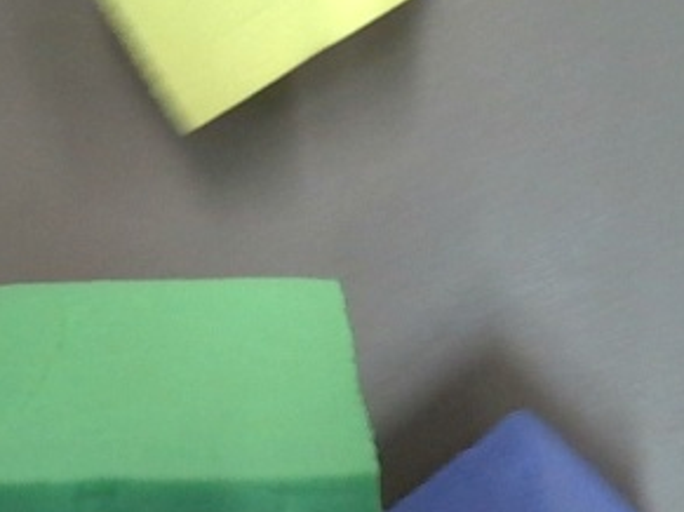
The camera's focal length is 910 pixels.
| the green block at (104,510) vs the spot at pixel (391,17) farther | spot at pixel (391,17) |
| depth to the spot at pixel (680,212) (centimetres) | 25.5 |
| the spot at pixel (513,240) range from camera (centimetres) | 26.0 |
